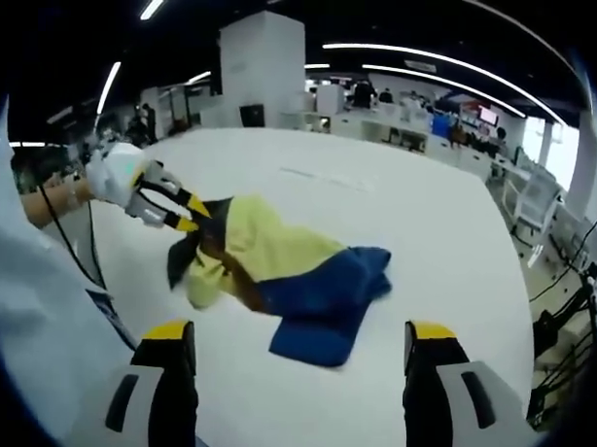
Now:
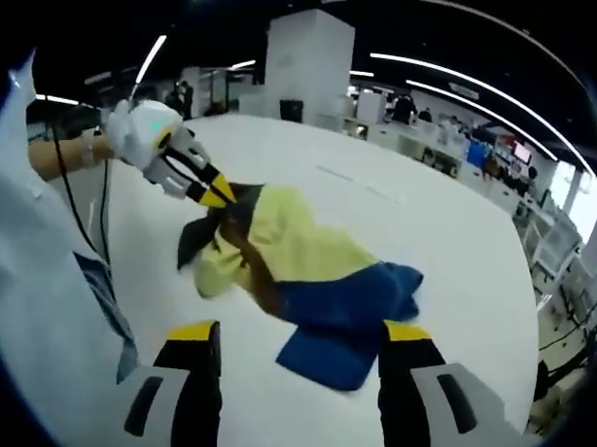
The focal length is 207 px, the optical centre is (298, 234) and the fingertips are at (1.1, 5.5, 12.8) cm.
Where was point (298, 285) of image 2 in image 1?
[276, 281]
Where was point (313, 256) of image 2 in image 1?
[284, 254]
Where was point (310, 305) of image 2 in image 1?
[289, 297]
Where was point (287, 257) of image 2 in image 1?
[262, 259]
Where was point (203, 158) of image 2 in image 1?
[175, 185]
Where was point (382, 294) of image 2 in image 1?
[350, 278]
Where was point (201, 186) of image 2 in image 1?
[176, 214]
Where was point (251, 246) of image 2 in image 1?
[229, 255]
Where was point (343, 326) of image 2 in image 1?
[321, 311]
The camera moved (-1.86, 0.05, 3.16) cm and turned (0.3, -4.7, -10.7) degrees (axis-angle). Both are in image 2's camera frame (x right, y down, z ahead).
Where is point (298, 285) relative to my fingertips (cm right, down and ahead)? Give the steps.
Match in image 1: (276, 281)
Lens distortion: too large to triangulate
Depth: about 22.5 cm
Right of the camera = (x - centre x) * depth / focal length = (298 - 298) * 22.5 / 207 = 0.0 cm
Down from the camera = (y - centre y) * depth / focal length = (285 - 234) * 22.5 / 207 = 5.5 cm
Offset = (right, down, depth) - fingertips = (0.0, 5.5, 22.5) - (1.1, 5.5, 12.8) = (-1.1, 0.0, 9.7) cm
Is that point where the fingertips would close? no
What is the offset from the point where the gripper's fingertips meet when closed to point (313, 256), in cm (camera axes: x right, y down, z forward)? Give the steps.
Match in image 1: (284, 254)
Lens distortion: small
With the camera's turn undone = (284, 254) rotated by (-0.3, 4.7, 10.7) degrees = (297, 254)
Disparity in x = 297 - 313 = -16 px
Pixels from centre = 297 - 298 = -1 px
Depth = (focal length * move right - pixels from centre * move ahead) / disparity = (207 * (-1.86) - (-1) * 3.16) / (-16) = (-385.02 - (-3.16)) / (-16) = -381.86 / (-16) = 23.9 cm
Right of the camera = (x - centre x) * depth / focal length = (313 - 298) * 23.9 / 207 = 1.7 cm
Down from the camera = (y - centre y) * depth / focal length = (256 - 234) * 23.9 / 207 = 2.5 cm
Offset = (right, down, depth) - fingertips = (1.7, 2.5, 23.9) - (1.1, 5.5, 12.8) = (0.6, -3.0, 11.1) cm
Is that point where the fingertips would close? no
